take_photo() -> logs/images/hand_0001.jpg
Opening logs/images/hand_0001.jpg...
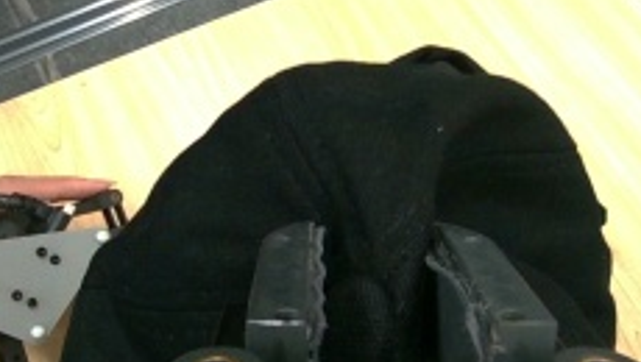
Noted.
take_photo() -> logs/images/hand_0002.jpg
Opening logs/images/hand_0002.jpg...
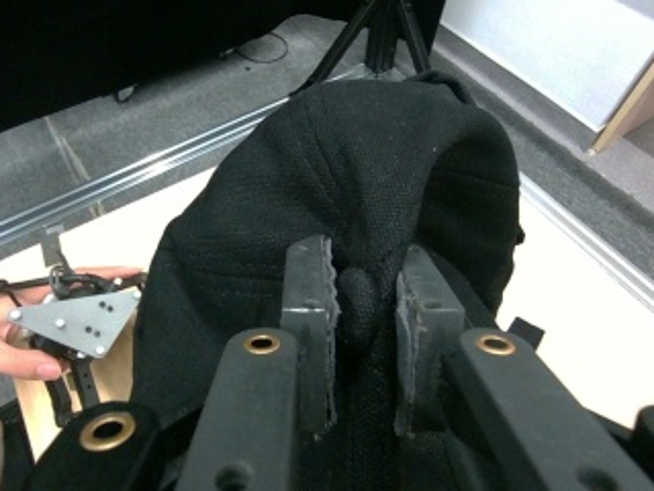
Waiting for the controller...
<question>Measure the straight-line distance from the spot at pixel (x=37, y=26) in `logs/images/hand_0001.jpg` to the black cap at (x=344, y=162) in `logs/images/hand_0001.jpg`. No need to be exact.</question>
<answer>136 centimeters</answer>
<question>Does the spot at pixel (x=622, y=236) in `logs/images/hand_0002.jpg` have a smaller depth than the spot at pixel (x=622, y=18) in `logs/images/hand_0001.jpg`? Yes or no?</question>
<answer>no</answer>
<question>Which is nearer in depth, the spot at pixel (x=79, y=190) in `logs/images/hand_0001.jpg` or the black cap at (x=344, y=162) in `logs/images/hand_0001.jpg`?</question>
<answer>the black cap at (x=344, y=162) in `logs/images/hand_0001.jpg`</answer>
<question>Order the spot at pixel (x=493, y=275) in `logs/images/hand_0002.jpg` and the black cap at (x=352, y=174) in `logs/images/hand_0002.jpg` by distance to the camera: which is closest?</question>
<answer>the black cap at (x=352, y=174) in `logs/images/hand_0002.jpg`</answer>
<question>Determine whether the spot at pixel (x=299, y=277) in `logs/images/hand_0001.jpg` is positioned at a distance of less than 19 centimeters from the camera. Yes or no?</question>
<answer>yes</answer>
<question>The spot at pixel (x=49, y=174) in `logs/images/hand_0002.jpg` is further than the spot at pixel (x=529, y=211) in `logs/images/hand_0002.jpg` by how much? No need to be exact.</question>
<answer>82 centimeters</answer>
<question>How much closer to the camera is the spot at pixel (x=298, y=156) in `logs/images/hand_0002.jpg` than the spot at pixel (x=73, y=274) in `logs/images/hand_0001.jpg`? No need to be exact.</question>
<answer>14 centimeters</answer>
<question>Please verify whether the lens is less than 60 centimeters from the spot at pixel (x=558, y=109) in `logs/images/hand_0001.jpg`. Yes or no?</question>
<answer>yes</answer>
